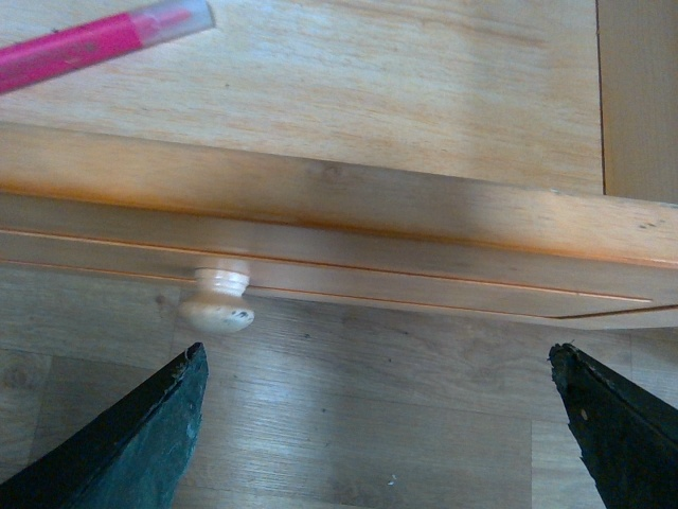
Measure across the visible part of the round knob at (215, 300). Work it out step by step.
Physical size ~ 1.9 cm
Endpoints: (187, 298), (247, 304)
Size in pixels = sqrt((247 - 187)**2 + (304 - 298)**2) = 60 px
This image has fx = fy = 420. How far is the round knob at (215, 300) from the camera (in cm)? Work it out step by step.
Depth = focal length * physical size / size in pixels = 420 * 1.9 / 60 = 13.3 cm
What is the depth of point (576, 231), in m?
0.081
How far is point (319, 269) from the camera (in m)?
0.122
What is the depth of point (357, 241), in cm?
8.6
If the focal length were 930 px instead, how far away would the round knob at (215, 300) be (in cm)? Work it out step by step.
Depth = focal length * physical size / size in pixels = 930 * 1.9 / 60 = 29.4 cm
